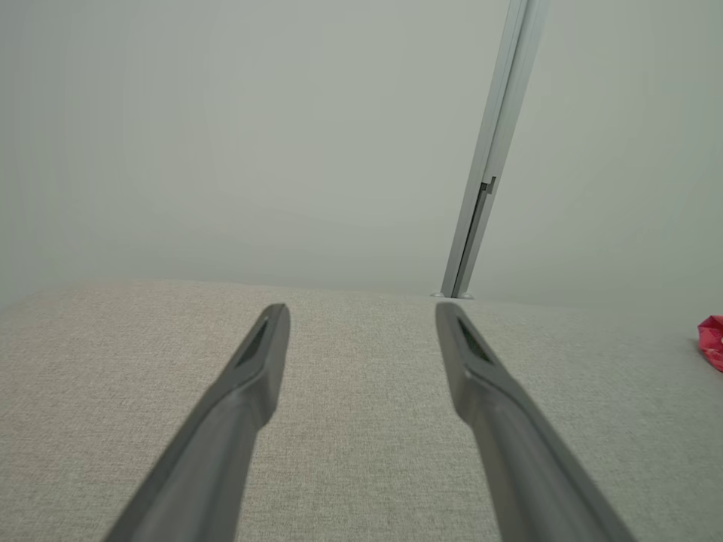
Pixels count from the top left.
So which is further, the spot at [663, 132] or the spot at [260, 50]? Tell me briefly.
The spot at [663, 132] is more distant.

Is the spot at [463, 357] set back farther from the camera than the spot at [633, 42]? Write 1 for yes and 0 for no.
0

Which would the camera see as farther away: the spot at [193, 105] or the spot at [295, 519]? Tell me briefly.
It would be the spot at [193, 105].

